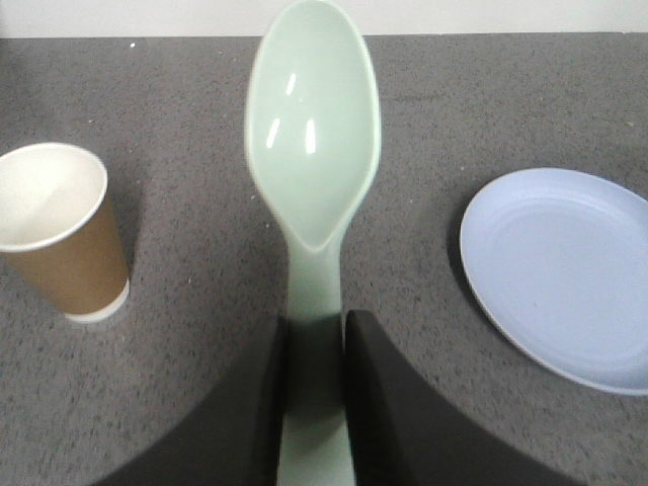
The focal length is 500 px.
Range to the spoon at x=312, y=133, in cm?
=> The depth is 14.0 centimetres.
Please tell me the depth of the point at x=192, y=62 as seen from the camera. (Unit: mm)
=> I'd estimate 626 millimetres.
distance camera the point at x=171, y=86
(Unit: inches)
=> Estimated at 23.4 inches.
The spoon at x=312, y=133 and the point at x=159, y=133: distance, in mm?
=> Just about 445 millimetres.
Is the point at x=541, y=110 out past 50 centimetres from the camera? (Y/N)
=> Y
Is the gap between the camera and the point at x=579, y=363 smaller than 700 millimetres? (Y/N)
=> Y
